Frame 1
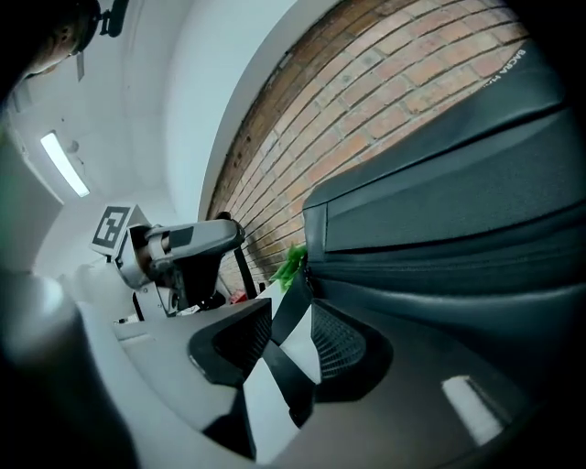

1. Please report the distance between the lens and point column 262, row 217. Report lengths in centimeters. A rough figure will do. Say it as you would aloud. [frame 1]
seventy-three centimetres
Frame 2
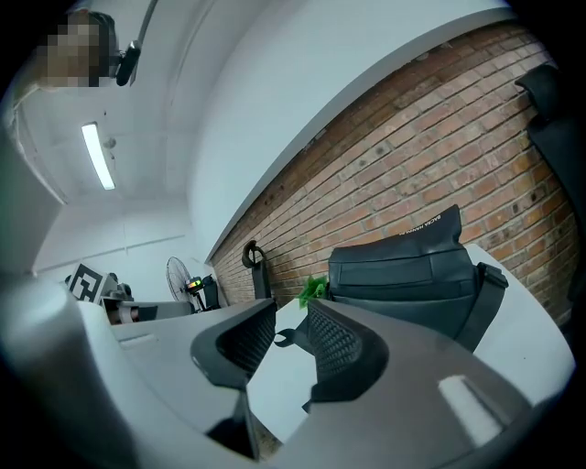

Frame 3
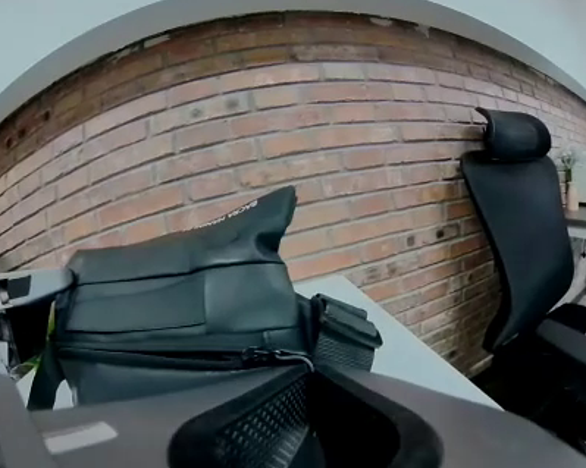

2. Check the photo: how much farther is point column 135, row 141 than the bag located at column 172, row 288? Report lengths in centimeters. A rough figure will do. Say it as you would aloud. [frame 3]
thirty-one centimetres
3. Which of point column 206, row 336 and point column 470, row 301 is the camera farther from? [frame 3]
point column 470, row 301
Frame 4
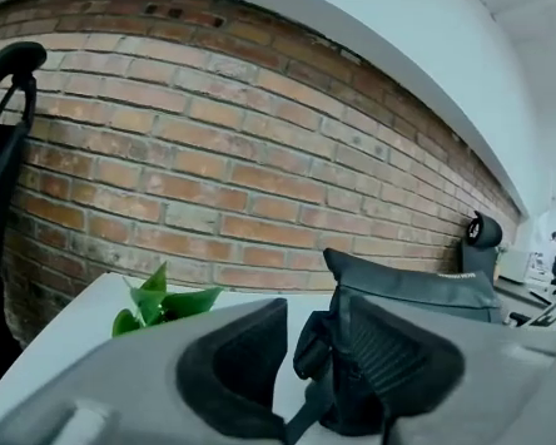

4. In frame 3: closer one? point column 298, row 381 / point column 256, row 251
point column 298, row 381
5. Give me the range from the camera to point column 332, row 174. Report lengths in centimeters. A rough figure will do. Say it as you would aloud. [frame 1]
forty-one centimetres
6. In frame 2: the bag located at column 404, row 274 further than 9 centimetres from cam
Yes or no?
yes
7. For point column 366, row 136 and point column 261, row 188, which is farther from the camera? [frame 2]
point column 261, row 188
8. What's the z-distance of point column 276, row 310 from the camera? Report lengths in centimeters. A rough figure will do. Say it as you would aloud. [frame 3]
twelve centimetres
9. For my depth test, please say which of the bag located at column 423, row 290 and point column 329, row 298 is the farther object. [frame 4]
point column 329, row 298
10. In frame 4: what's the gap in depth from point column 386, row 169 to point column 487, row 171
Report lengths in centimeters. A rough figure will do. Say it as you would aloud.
seventeen centimetres
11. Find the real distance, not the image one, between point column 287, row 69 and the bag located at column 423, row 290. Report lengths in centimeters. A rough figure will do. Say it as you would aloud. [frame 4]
fifty-three centimetres
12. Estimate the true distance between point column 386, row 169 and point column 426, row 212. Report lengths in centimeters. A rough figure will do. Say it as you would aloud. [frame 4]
twenty-eight centimetres
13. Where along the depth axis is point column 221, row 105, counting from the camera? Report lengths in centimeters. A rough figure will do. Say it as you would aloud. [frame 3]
forty-seven centimetres
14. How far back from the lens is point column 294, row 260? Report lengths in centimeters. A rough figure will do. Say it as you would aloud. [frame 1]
thirty-seven centimetres
